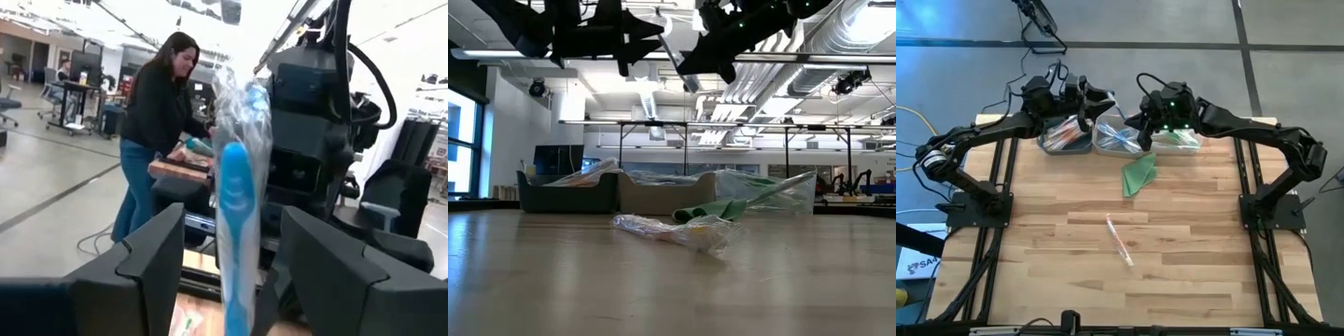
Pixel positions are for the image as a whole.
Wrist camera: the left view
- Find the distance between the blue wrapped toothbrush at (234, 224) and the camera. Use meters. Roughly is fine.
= 0.10
